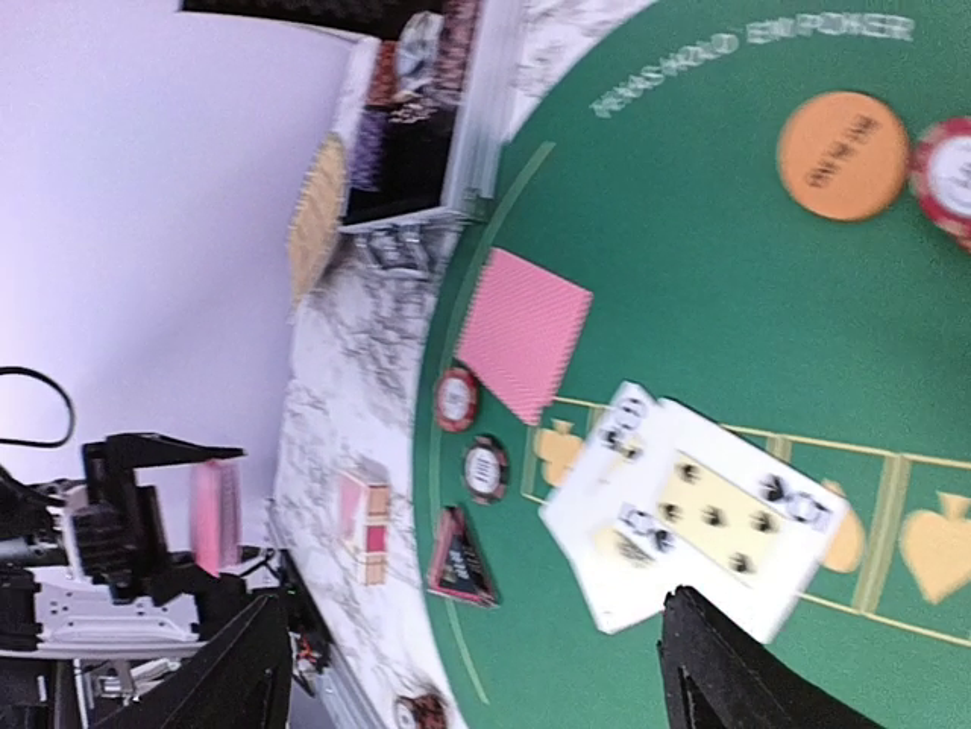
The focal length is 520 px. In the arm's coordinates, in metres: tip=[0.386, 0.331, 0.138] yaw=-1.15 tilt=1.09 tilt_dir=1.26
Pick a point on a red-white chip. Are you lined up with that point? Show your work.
Red-white chip: pixel (457, 394)
Where the gripper would land, going straight down: (756, 534)
Gap right in the image ~ -0.189 m
Gap up in the image ~ 0.072 m
Image right, in the arm's axes = (cos(yaw), sin(yaw)) = (cos(-1.15), sin(-1.15)) = (0.408, -0.913)
Image up, in the arm's axes = (-sin(yaw), cos(yaw)) = (0.913, 0.408)
Move = gap right * image right + gap up * image up = -0.189 * (0.408, -0.913) + 0.072 * (0.913, 0.408) = (-0.011, 0.202) m
Goal = tip + move = (0.386, 0.331) + (-0.011, 0.202) = (0.375, 0.533) m
Distance to move = sqrt((-0.011)**2 + 0.202**2) = 0.202 m
Lined up (within 0.02 m)? 0.202 >= 0.02, so no
